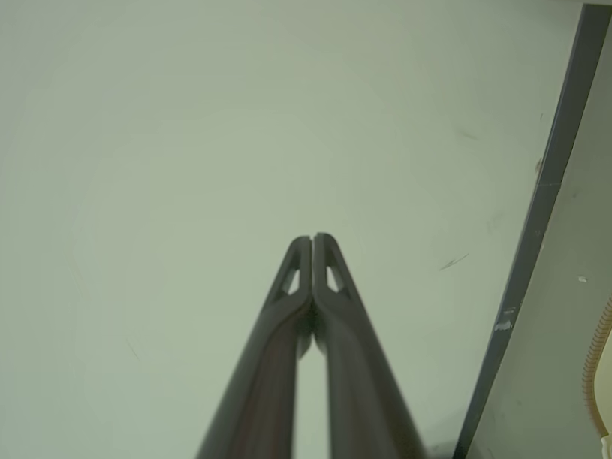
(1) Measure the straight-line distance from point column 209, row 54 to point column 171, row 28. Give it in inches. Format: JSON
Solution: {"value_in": 2.0}
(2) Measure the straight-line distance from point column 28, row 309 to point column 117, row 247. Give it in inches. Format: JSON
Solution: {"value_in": 8.2}
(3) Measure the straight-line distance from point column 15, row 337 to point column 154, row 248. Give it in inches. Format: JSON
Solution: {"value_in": 12.6}
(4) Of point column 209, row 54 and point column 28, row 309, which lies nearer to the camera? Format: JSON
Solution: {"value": "point column 209, row 54"}
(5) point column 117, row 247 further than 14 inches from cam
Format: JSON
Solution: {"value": true}
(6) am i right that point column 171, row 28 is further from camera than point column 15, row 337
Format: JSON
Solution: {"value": false}
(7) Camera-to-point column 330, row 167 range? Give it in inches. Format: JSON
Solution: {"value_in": 22.2}
